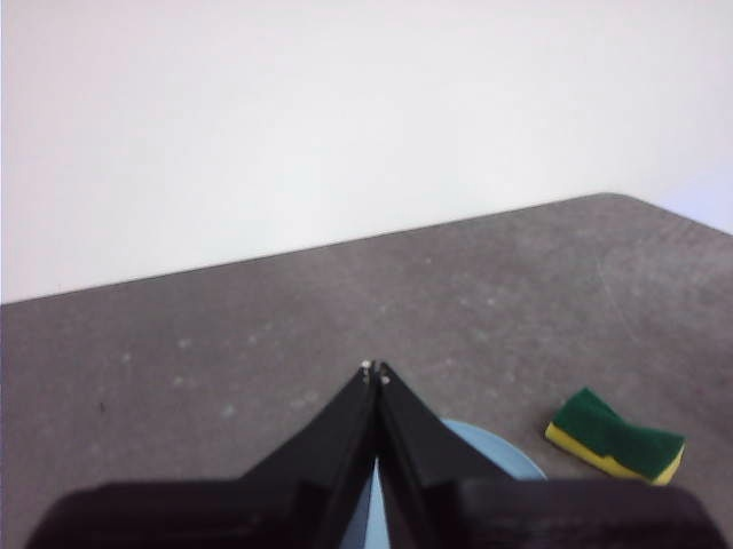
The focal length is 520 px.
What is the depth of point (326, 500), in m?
0.071
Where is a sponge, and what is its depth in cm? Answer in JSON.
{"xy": [627, 451], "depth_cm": 46.9}
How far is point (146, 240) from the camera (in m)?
0.776
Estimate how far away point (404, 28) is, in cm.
80.6
